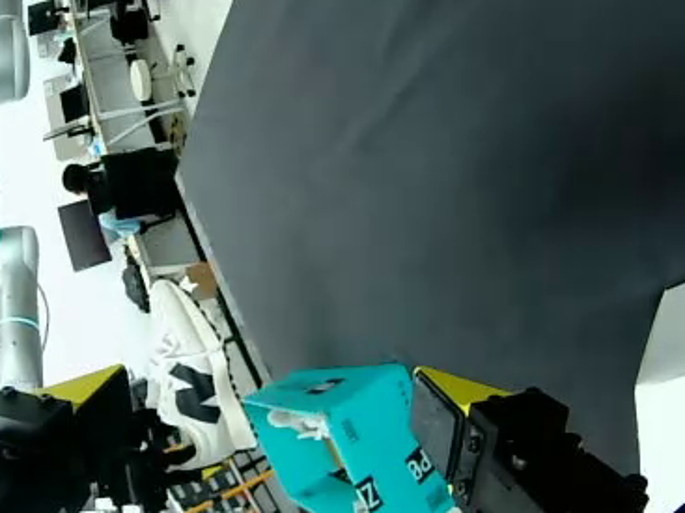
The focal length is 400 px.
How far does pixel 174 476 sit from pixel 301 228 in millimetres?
455

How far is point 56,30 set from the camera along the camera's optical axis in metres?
2.903

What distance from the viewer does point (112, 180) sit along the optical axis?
6.697 ft

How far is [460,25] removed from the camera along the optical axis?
326 millimetres

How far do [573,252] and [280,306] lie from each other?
0.638 meters

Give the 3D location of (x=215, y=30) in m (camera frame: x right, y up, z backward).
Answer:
(-0.767, 1.450, -2.130)

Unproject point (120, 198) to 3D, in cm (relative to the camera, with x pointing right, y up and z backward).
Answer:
(-133.9, 34.2, -210.3)

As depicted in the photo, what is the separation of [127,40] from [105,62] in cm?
65.2

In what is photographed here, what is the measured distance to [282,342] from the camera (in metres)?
0.909

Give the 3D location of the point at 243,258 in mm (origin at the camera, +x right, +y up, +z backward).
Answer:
(-238, -6, -931)

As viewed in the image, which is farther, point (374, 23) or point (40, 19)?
point (40, 19)

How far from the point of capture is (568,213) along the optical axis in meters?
0.320

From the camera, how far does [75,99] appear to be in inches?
108.75

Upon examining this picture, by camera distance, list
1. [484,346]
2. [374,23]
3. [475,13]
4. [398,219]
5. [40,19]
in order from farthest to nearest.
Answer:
[40,19], [398,219], [484,346], [374,23], [475,13]

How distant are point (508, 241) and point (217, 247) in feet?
2.801

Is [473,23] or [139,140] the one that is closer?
[473,23]

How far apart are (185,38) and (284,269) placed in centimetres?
263.8

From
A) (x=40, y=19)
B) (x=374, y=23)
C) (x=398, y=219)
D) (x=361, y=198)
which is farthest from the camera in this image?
(x=40, y=19)

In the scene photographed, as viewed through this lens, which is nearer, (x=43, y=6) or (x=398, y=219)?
(x=398, y=219)

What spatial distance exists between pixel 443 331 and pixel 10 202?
3.752 m

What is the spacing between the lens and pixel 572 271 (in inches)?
13.12

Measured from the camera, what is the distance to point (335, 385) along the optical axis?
625 millimetres

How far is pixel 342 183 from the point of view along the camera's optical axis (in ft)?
1.813
